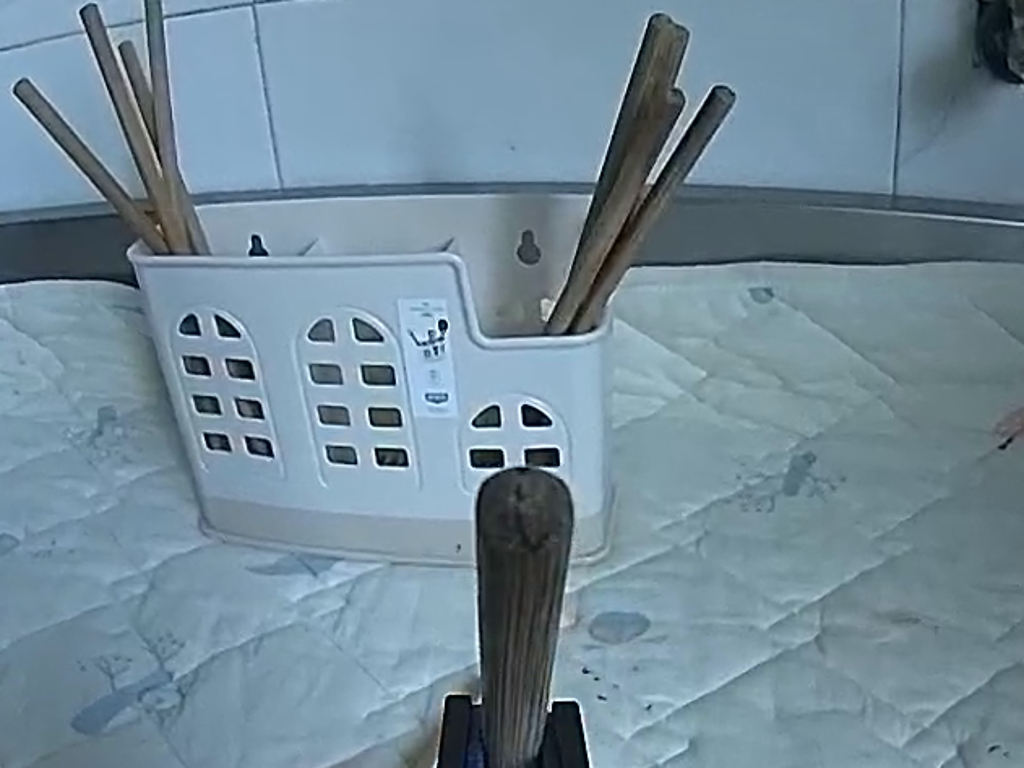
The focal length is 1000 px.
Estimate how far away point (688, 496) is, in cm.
45.6
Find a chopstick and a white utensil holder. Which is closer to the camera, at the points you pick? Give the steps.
Chopstick: at (622, 250), depth ≈ 32.7 cm
White utensil holder: at (351, 353), depth ≈ 38.2 cm
Depths: 32.7 < 38.2
Closer to the camera: chopstick
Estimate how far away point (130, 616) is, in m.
0.414
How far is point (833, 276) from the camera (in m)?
0.459
